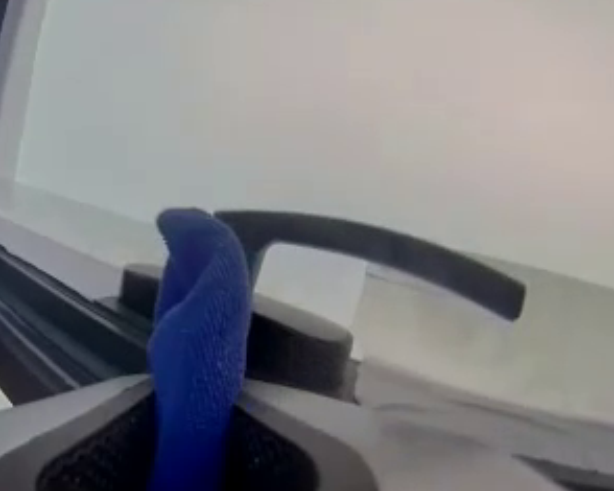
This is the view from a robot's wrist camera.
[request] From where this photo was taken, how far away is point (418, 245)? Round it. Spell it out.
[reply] Twelve centimetres.
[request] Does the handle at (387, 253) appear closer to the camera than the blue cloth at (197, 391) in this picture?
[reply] No.
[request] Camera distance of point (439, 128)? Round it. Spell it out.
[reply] Fourteen centimetres.
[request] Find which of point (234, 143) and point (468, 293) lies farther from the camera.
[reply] Point (234, 143).
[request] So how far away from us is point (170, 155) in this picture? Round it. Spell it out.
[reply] Eighteen centimetres.
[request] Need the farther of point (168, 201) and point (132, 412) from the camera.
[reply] Point (168, 201).
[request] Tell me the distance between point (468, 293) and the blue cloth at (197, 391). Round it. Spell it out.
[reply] Nine centimetres.
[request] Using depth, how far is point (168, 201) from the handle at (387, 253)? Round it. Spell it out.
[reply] Thirteen centimetres.
